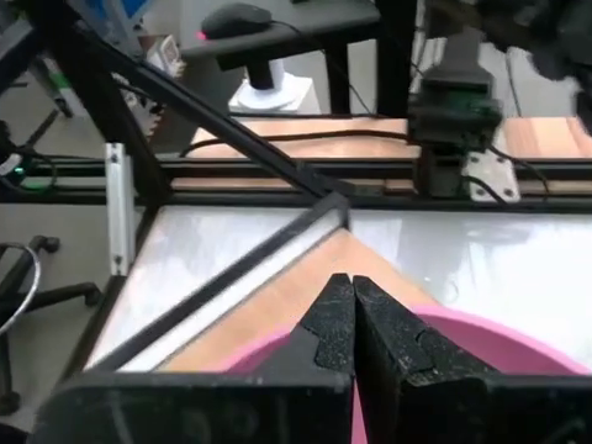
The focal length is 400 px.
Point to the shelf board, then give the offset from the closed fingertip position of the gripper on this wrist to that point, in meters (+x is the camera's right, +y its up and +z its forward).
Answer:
[284,290], offset (-0.022, -0.025, 0.147)

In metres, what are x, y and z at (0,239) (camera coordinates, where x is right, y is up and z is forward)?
(-1.171, -0.071, 1.625)

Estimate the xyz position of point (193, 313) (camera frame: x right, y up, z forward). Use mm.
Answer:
(-59, -53, 234)

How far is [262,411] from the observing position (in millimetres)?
35

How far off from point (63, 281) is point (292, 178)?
1310mm

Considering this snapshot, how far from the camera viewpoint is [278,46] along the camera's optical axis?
67.7 centimetres

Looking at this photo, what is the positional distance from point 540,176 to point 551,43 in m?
0.281

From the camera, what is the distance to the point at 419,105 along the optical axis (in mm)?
380

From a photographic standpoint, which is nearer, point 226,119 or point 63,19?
point 63,19

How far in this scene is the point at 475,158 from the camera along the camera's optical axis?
1.494 feet

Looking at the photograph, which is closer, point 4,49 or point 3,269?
point 4,49

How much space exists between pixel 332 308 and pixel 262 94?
1.719 meters

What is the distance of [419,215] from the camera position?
472 millimetres

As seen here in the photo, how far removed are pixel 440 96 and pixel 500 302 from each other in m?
0.210

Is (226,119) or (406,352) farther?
(226,119)

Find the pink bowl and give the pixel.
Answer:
(495, 339)

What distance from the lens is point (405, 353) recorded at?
0.206ft

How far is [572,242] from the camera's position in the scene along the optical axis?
1.365ft

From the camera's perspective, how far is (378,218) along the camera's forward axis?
477mm
